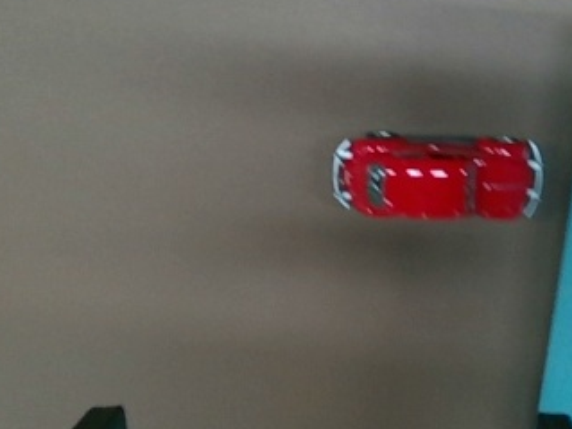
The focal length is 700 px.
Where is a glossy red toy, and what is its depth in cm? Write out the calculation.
Pixel: (388, 175)
Edges: (332, 173), (540, 180)
Apparent span = sqrt((540 - 332)**2 + (180 - 173)**2) = 208 px
Physical span ~ 11.7 cm
Depth = focal length * physical span / apparent span = 700 * 11.7 / 208 = 39.4 cm
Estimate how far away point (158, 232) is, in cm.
41.6
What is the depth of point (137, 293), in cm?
42.6
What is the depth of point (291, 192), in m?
0.410
